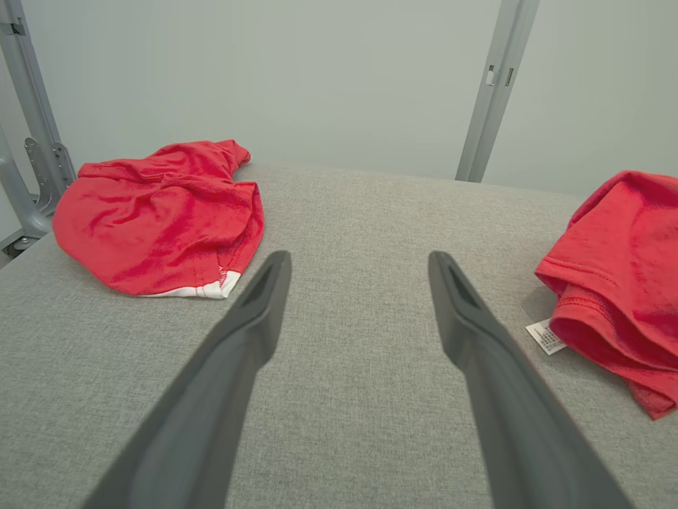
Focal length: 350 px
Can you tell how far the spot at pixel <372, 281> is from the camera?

Roughly 0.289 m

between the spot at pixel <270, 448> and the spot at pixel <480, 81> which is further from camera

The spot at pixel <480, 81>

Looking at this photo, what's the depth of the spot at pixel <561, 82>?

Roughly 0.686 m

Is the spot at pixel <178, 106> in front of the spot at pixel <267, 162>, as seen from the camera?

No

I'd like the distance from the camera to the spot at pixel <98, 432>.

Roughly 0.190 m

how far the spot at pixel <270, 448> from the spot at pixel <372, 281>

Roughly 0.145 m

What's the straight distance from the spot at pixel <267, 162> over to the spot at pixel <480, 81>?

Roughly 0.493 m

